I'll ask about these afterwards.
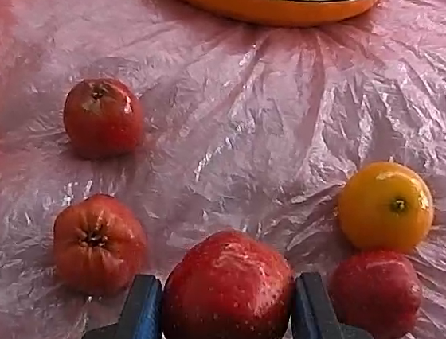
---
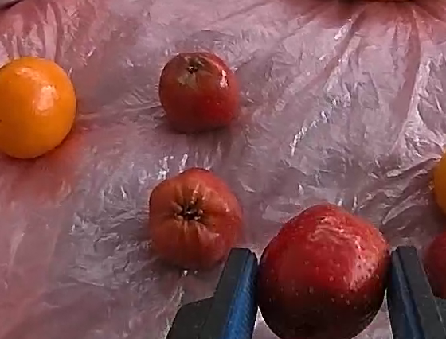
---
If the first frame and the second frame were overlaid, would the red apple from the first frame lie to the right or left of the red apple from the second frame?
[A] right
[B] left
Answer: [B]
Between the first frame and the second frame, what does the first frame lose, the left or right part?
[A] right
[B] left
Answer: [B]
